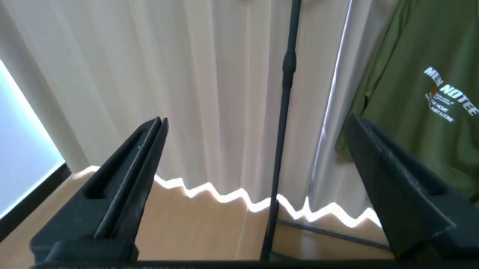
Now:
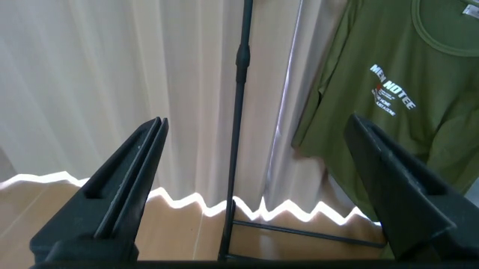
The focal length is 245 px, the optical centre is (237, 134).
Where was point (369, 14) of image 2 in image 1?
[424, 15]
